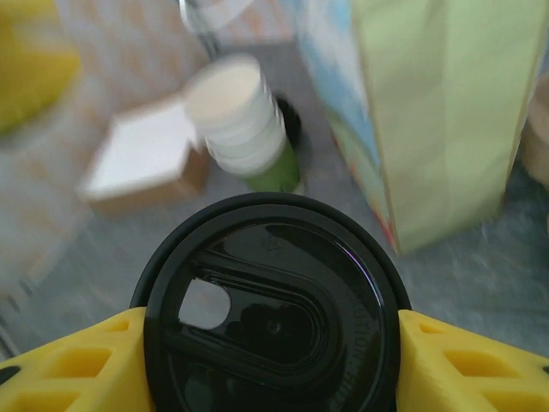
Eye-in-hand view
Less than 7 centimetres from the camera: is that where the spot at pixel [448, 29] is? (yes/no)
no
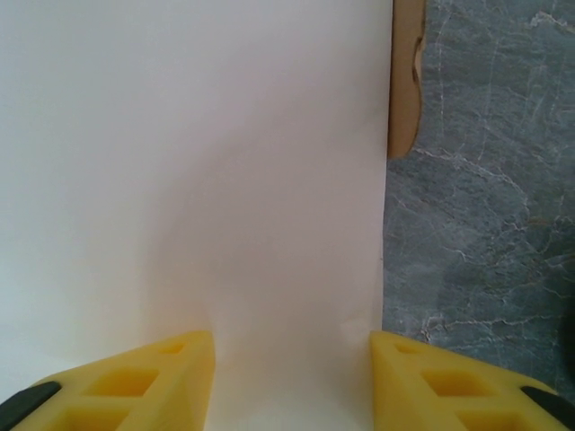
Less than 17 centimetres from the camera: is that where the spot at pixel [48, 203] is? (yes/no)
yes
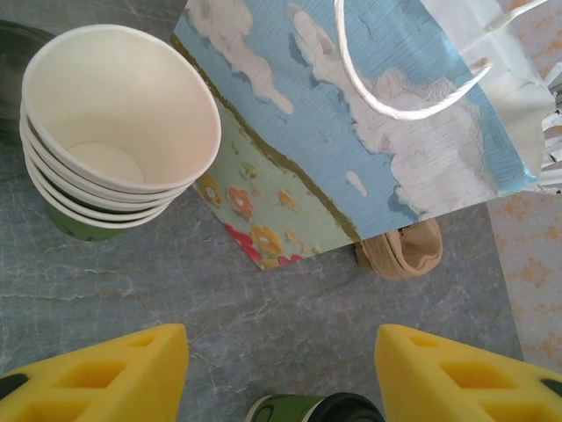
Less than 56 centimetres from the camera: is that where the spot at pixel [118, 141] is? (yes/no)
yes
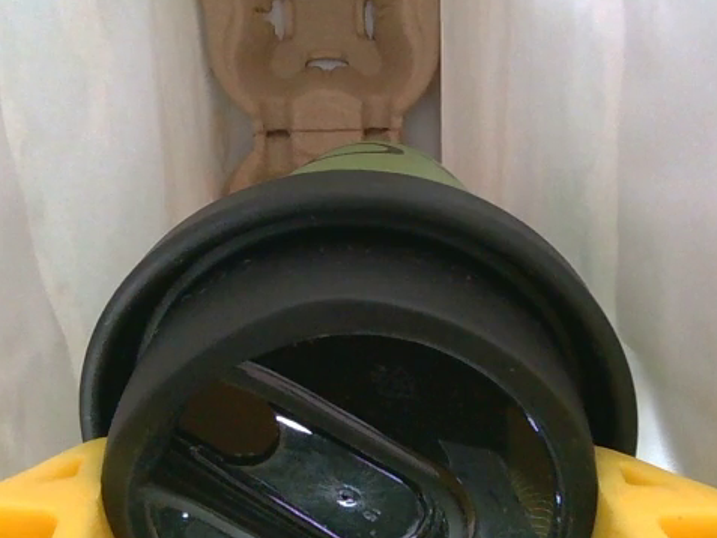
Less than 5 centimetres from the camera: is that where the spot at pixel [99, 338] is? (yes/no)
no
